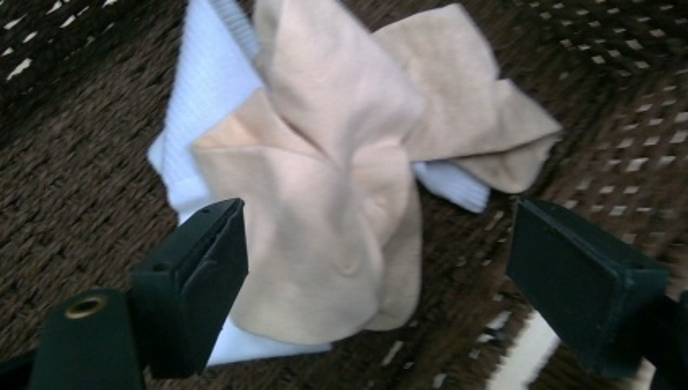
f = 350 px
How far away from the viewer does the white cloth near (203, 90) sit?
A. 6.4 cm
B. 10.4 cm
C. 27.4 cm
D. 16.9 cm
D

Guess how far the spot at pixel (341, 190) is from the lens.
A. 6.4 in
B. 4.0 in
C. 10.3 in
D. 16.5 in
A

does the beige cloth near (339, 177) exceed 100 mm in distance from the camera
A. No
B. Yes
B

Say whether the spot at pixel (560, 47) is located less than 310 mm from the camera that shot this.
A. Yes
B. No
A

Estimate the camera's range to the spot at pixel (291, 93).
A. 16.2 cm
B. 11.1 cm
A

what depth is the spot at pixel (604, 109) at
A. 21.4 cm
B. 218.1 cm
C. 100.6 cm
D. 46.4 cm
A

